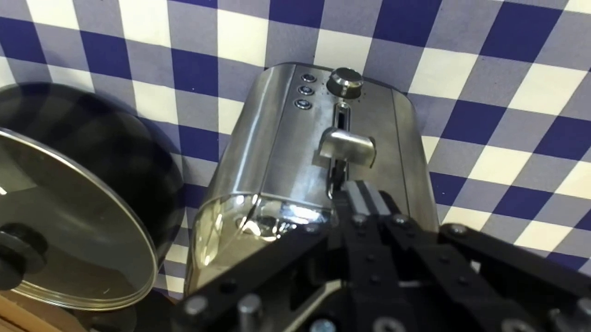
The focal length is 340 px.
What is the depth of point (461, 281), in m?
0.09
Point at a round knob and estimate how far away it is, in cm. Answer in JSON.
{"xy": [345, 83], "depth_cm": 24.3}
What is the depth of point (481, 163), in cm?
34.2
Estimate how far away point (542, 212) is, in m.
0.37
